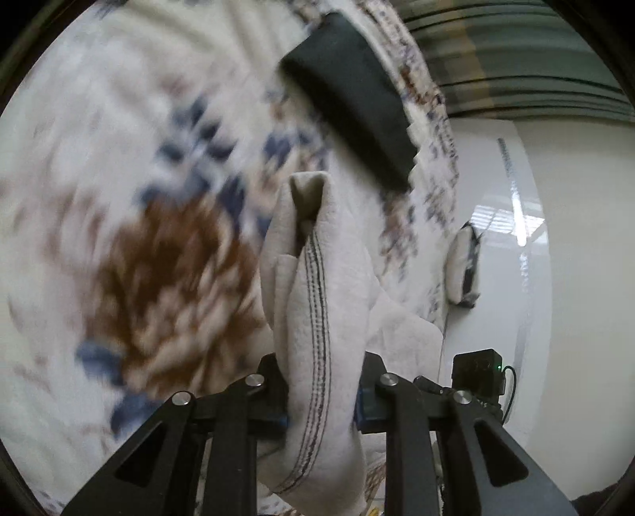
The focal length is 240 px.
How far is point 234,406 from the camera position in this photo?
6.4 cm

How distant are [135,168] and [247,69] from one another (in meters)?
0.14

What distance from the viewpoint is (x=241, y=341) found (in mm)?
187

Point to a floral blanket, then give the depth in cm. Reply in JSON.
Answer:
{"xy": [118, 198], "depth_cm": 11.2}

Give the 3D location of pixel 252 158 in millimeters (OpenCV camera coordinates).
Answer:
(-61, -102, 201)

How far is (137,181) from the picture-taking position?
12.2cm

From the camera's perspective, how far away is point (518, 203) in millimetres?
838

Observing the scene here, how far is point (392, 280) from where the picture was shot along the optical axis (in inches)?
15.89

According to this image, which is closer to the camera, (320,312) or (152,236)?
(320,312)

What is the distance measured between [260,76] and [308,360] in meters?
0.25

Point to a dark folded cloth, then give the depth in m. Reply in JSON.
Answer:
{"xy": [349, 98], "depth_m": 0.261}

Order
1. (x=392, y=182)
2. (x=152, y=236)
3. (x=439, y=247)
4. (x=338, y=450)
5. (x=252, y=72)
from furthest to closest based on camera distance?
(x=439, y=247)
(x=392, y=182)
(x=252, y=72)
(x=152, y=236)
(x=338, y=450)

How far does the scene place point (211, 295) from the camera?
0.569 ft

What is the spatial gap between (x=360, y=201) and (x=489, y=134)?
54.03 inches

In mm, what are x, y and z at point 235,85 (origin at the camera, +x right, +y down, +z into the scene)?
(-73, -162, 160)

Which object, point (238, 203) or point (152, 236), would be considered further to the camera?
point (238, 203)

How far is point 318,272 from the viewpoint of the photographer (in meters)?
0.08

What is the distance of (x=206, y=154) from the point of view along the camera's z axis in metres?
0.17

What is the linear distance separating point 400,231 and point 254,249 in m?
0.30
